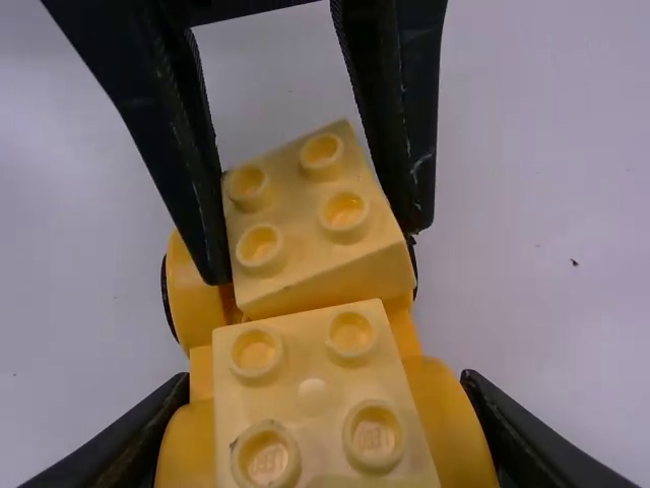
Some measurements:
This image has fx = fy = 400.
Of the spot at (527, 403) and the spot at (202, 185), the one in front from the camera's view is the spot at (202, 185).
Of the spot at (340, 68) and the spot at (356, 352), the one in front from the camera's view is the spot at (356, 352).
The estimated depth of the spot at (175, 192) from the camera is 6.9 cm.
